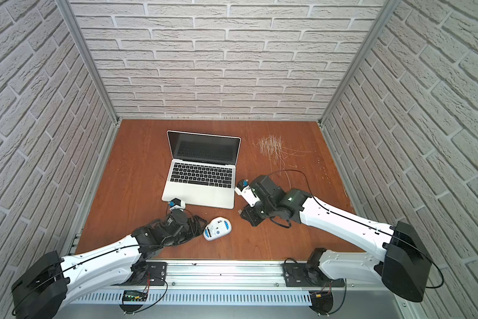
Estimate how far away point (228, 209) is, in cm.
90.3
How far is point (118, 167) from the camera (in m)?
1.03
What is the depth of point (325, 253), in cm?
65.9
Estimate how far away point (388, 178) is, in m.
0.82
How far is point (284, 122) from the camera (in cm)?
124.2
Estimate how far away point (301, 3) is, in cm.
81.5
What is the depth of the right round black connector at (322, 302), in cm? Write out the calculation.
True span ≈ 7.4 cm
Edges: (311, 302), (333, 302)
Span in pixels = 333 − 311 = 22 px
Focal length ≈ 220 px
Distance from the camera = focal length × true span / span in pixels = 220 × 7.4 / 22 = 74.0 cm
